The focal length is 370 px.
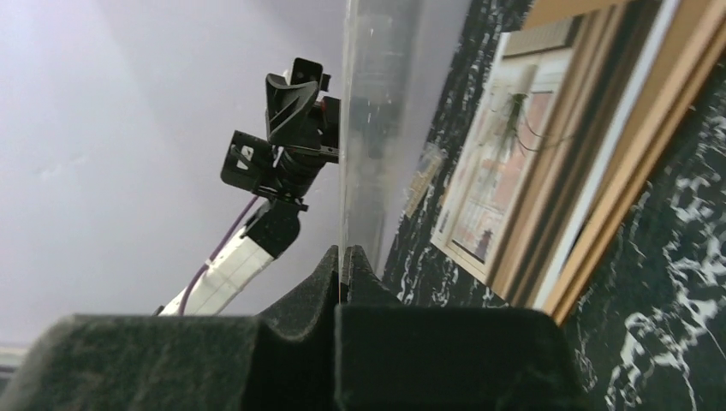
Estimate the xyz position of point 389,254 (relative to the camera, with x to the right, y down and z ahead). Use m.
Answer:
(0.061, 0.108, 0.889)

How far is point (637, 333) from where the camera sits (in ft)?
1.117

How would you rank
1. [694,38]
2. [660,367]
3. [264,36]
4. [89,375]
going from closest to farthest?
[89,375], [660,367], [694,38], [264,36]

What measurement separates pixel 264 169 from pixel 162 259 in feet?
1.505

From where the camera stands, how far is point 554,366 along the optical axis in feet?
0.101

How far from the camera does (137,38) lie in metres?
0.691

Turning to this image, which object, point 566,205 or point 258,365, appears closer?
point 258,365

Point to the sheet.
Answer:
(368, 128)

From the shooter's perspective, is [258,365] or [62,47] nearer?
[258,365]

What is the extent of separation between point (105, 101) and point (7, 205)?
0.868 feet

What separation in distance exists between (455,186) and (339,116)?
12.14 inches

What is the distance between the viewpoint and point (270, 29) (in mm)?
754

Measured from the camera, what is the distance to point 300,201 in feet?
1.682

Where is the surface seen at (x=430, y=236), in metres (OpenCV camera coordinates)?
(0.132, 0.054, 0.735)

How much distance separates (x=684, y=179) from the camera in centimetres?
33.6

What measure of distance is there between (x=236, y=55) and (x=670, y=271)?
76.8cm

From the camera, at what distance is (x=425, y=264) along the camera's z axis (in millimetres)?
726

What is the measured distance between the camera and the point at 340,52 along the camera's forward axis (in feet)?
2.626
